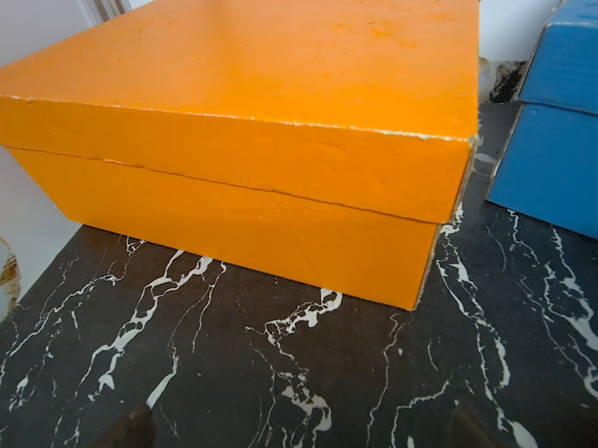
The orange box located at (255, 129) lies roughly 11.4 cm from the fingertips.
